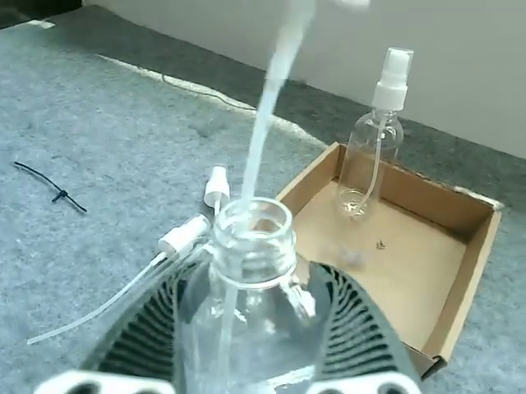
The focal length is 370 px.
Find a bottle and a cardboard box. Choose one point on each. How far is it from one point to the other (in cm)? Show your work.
Bottle: at (376, 135), depth: about 28.4 cm
Cardboard box: at (424, 241), depth: about 32.4 cm
Offset in the image plane: about 10.1 cm
Depth offset = 32.4 - 28.4 = 4.0 cm
Total distance = sqrt(offset in the image plane^2 + depth offset^2) = sqrt(10.1^2 + 4.0^2) = 10.9 cm
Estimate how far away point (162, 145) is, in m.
0.401
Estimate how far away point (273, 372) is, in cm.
9.4
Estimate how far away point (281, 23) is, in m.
0.489
